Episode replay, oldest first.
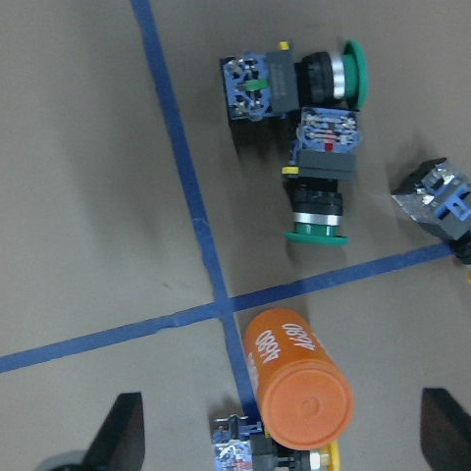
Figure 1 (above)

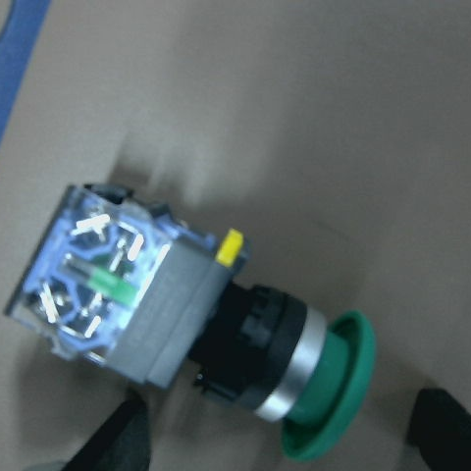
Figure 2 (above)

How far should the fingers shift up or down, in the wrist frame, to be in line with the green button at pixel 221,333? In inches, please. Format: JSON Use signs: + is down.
{"down_in": -1.7}
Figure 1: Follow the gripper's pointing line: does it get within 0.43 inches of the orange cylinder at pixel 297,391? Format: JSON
{"estimate": false}
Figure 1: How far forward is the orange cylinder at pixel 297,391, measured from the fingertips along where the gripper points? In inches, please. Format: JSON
{"estimate_in": 2.2}
